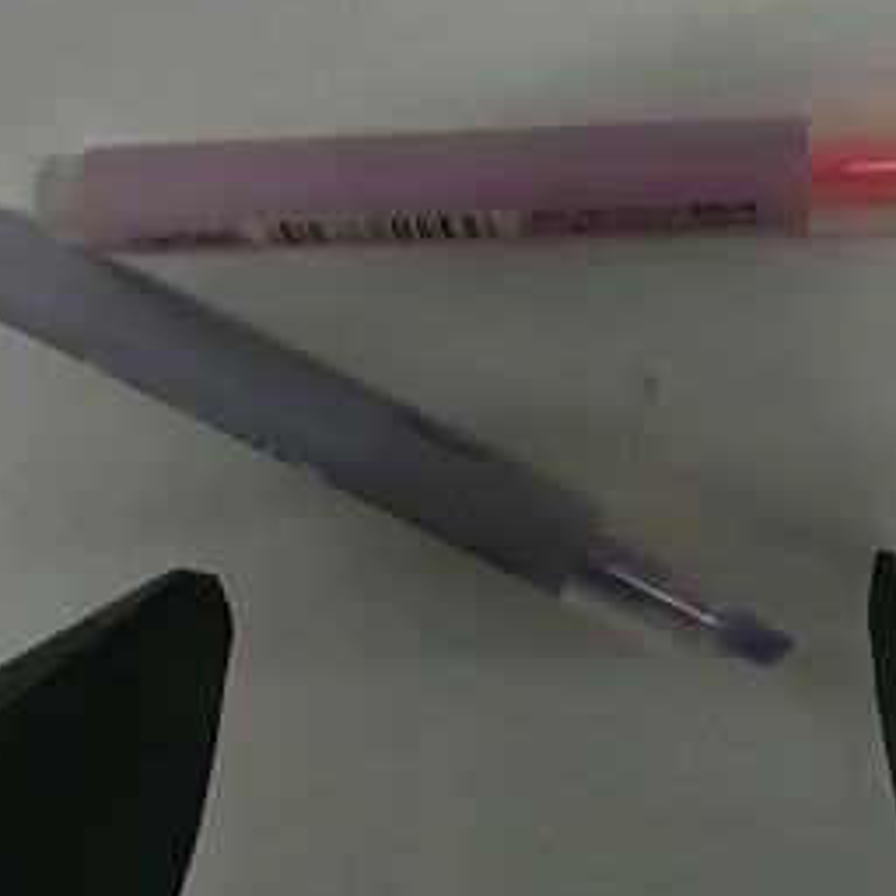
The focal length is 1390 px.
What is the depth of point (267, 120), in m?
0.150
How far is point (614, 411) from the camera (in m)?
0.157
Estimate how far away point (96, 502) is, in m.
0.169
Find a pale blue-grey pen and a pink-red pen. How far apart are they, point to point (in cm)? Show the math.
Pale blue-grey pen: pixel (313, 425), depth ~ 15.2 cm
Pink-red pen: pixel (624, 173), depth ~ 13.9 cm
Difference across the image ~ 4.2 cm
Depth difference = 15.2 - 13.9 = 1.3 cm
Straight-line distance = sqrt(difference across the image**2 + depth difference**2) = sqrt(4.2**2 + 1.3**2) = 4.4 cm
